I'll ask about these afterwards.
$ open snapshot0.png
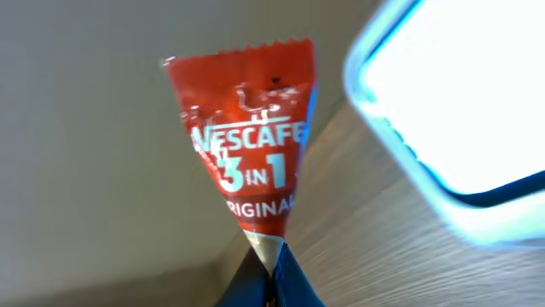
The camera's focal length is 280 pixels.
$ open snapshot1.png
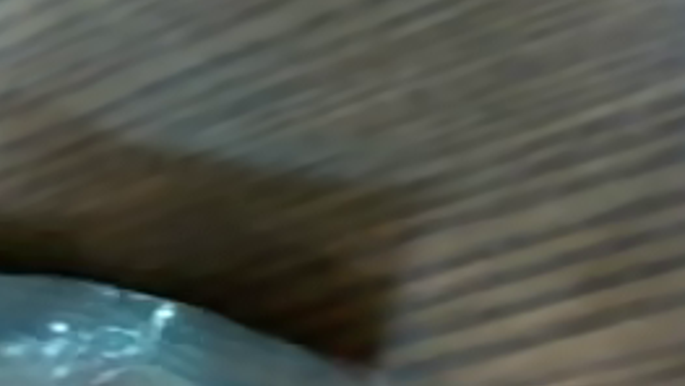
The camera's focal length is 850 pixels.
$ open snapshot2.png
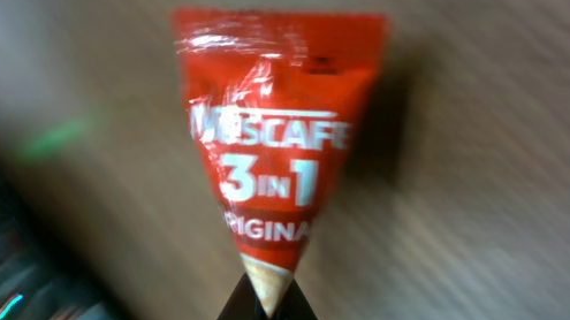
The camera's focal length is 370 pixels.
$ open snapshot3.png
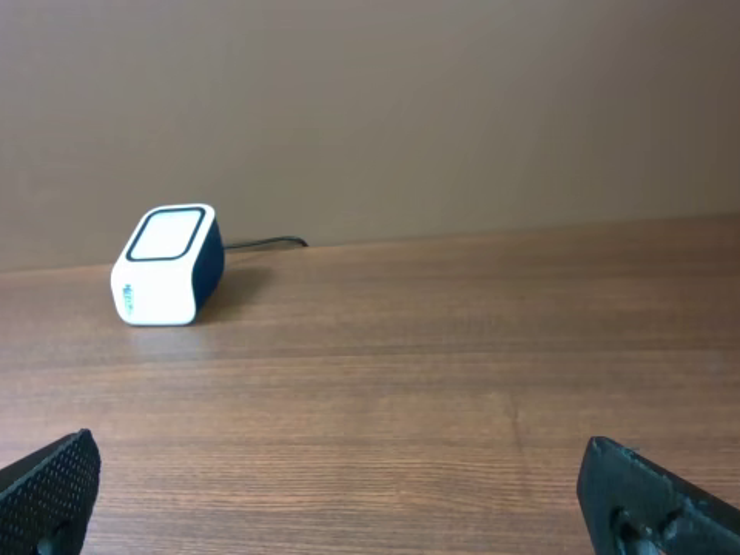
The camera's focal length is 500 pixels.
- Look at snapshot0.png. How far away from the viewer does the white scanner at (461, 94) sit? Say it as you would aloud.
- Four inches.
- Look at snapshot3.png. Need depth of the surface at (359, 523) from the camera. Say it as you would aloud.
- Eleven inches.
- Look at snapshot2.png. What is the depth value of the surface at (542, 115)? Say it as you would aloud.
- Three inches.
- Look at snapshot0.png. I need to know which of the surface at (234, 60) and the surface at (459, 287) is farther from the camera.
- The surface at (459, 287).
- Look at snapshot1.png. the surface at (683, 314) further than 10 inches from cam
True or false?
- False.
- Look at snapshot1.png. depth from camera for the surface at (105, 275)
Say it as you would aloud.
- Four inches.
